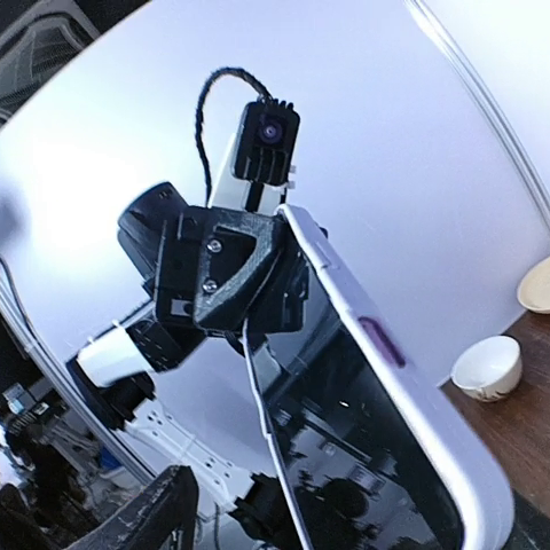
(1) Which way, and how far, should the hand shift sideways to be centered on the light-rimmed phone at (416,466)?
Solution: My estimate is 0.018 meters right.
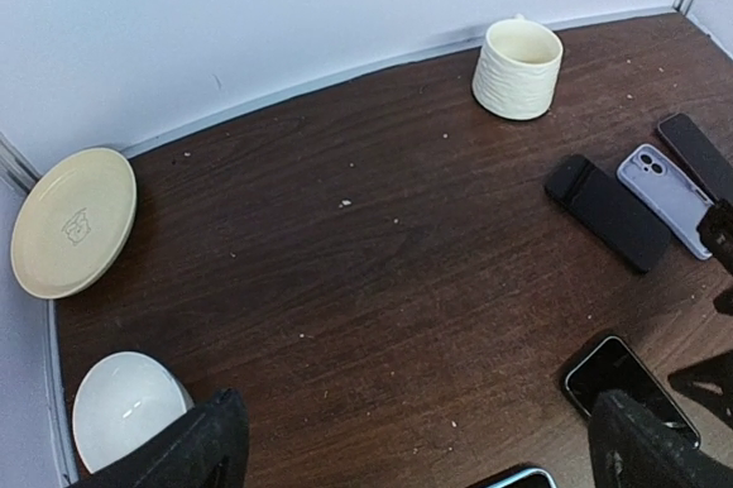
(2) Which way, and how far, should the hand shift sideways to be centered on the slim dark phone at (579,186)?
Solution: My estimate is 0.174 meters right.
